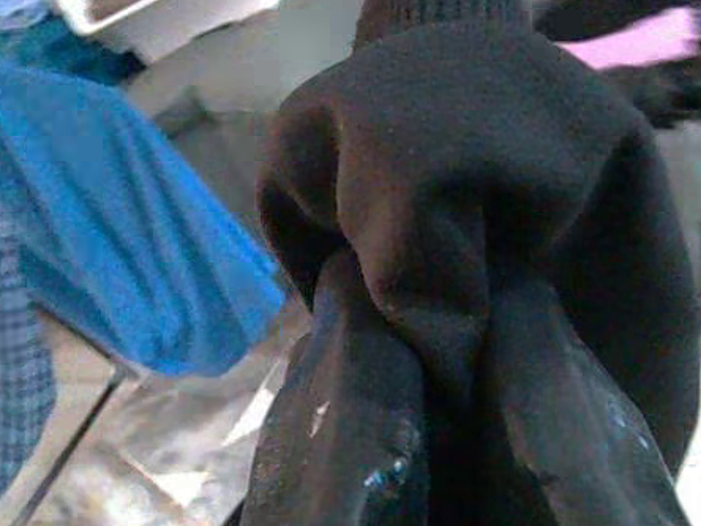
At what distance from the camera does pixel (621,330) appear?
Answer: 3.8 inches.
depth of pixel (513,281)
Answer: 3.0 inches.
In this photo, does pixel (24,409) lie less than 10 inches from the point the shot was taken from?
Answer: No.
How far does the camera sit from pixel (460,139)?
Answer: 2.7 inches.
